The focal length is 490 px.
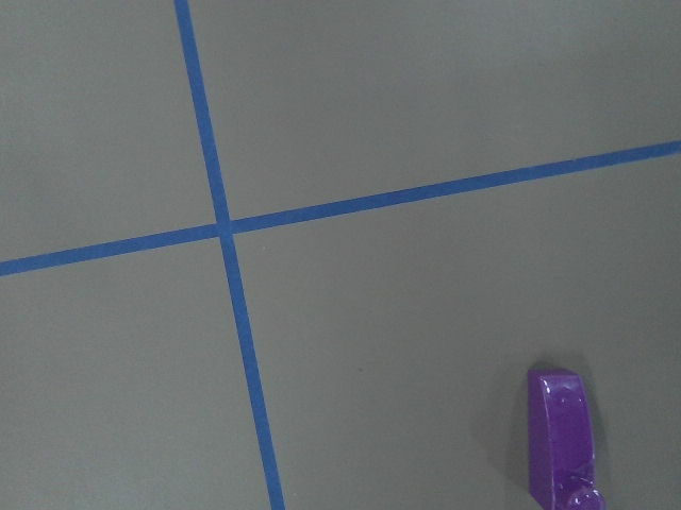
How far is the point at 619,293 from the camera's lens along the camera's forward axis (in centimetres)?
37.9

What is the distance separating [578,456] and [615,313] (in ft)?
0.364

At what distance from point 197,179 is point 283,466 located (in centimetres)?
22.4

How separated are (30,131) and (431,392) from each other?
0.354 metres

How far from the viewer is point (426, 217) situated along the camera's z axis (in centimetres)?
37.2

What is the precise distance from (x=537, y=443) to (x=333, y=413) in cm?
15.2

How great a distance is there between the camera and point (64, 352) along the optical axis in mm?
363

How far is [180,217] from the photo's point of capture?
36.5cm

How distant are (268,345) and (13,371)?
0.616 feet

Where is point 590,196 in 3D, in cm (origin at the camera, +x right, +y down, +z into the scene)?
(19.0, -4.7, 37.7)

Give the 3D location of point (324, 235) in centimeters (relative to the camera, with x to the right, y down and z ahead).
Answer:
(-1.3, -1.7, 36.9)

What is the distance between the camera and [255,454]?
36.8 cm

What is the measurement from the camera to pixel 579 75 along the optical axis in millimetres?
376

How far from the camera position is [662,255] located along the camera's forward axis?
1.245 ft

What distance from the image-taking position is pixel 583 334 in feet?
1.240

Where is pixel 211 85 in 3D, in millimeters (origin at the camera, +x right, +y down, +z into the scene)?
(-96, -128, 366)

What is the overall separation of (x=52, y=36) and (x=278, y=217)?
0.212 meters

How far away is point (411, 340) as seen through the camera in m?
0.372
